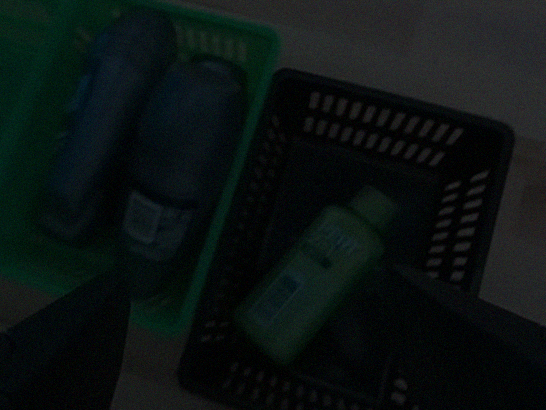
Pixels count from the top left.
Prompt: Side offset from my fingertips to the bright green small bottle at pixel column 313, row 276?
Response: 3.5cm to the right

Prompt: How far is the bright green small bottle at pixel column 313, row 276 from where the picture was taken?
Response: 24.2cm

